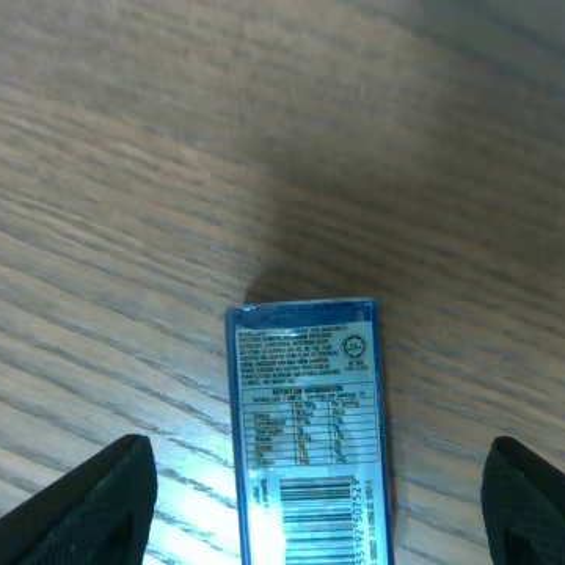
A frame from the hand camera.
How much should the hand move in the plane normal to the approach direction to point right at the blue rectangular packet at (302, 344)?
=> Left 2 mm; up 3 mm
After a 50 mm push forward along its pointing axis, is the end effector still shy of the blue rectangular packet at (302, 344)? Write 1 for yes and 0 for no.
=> 0
